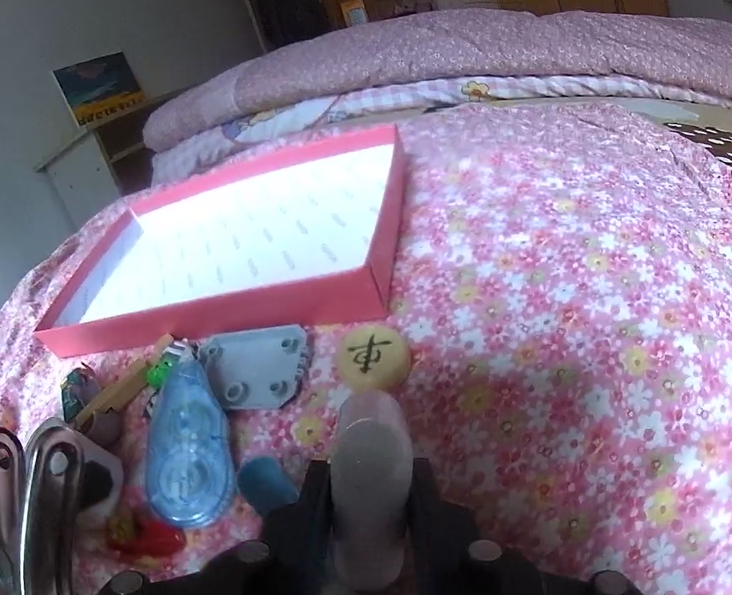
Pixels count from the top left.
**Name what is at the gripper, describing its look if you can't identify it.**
a pale grey, rounded capsule-like object

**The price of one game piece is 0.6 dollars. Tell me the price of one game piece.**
0.6 dollars

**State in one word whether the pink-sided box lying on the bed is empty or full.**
empty

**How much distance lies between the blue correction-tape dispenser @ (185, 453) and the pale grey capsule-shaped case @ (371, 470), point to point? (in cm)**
They're about 9.8 centimeters apart.

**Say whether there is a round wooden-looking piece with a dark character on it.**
yes, there is

